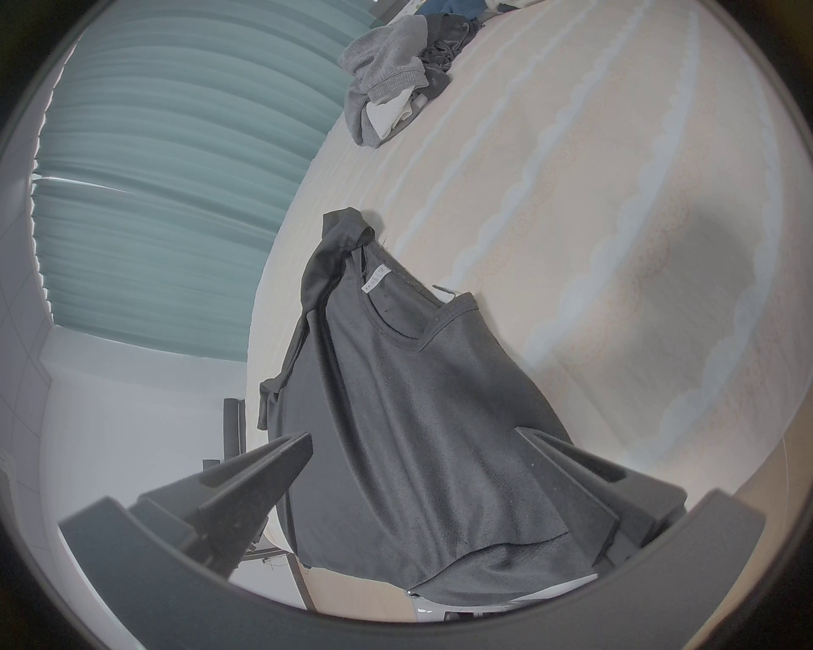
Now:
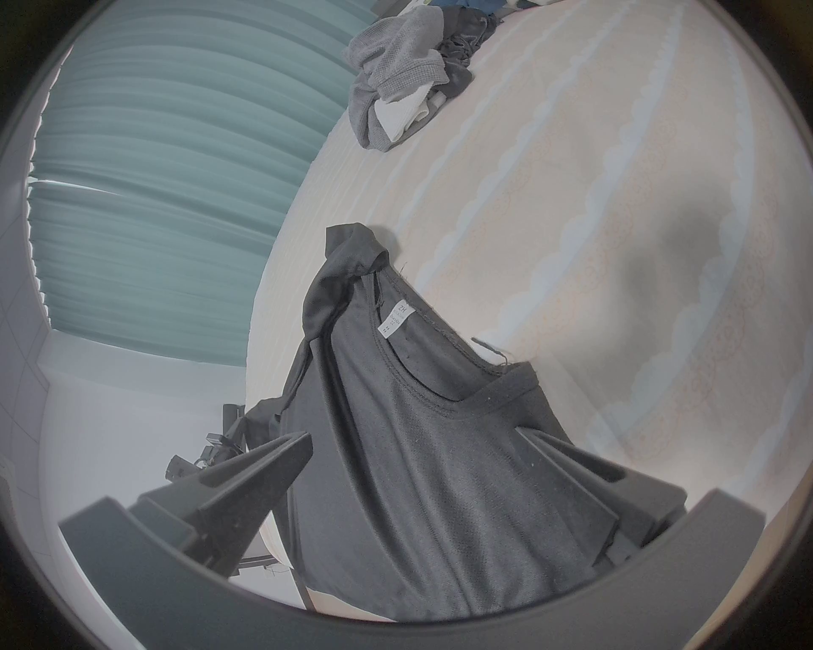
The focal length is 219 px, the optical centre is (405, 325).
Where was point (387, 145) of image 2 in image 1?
[377, 142]
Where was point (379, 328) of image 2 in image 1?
[362, 287]
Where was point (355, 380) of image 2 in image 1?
[343, 340]
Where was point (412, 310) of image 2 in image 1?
[388, 270]
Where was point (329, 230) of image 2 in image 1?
[326, 216]
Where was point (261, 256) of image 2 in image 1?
[262, 251]
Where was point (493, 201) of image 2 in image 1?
[453, 180]
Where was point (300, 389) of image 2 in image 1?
[297, 362]
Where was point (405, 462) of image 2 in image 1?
[381, 401]
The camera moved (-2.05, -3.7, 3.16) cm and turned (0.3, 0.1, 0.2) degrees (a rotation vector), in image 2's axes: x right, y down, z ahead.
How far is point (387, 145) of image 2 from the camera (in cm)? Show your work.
In image 1: (377, 142)
Lens distortion: too large to triangulate
Depth ≈ 25.0 cm
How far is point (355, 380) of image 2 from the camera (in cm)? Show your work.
In image 1: (343, 340)
Lens distortion: small
Corrected for the turn = (343, 340) rotated by (-0.3, -0.1, -0.2) degrees = (343, 341)
Disparity in y = 341 - 380 = -39 px
Pixels from centre = 341 - 325 = 16 px
Depth = (focal length × move down - pixels from centre × move ahead) / disparity = (219 × (-3.7) - 16 × 3.16) / (-39) = (-810.3 - 50.56) / (-39) = -860.86 / (-39) = 22.1 cm
